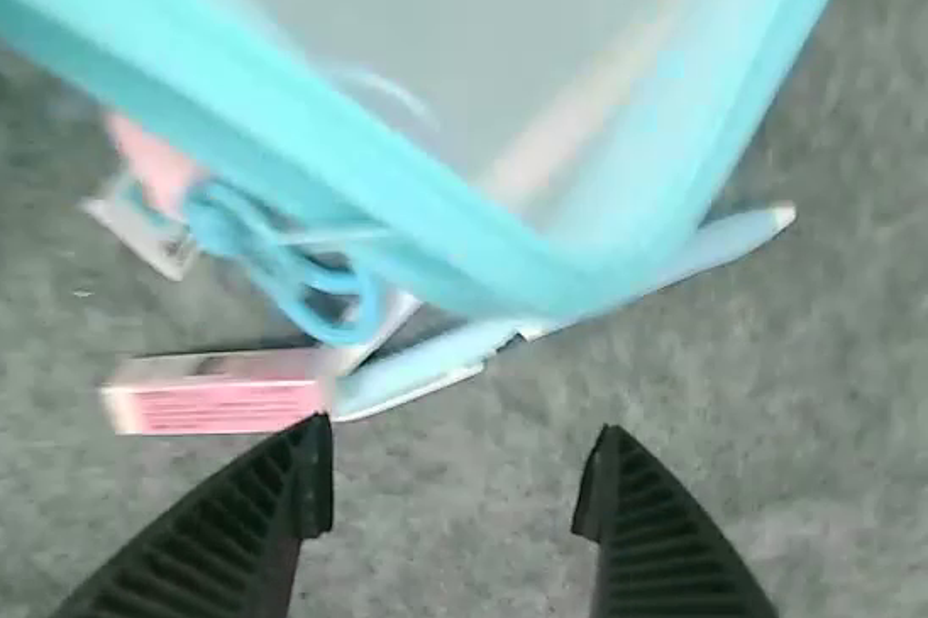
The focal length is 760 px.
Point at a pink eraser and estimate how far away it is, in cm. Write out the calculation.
Pixel: (256, 390)
Endpoints: (104, 399), (332, 388)
Apparent size = √((332 - 104)² + (399 - 388)²) = 228 px
True size ≈ 6.7 cm
Distance = focal length · true size / apparent size = 760 · 6.7 / 228 = 22.3 cm
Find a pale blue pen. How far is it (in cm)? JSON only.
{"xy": [451, 356], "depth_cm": 20.7}
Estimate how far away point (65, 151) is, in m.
0.20
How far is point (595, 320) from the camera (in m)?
0.21
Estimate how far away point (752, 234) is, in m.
0.20
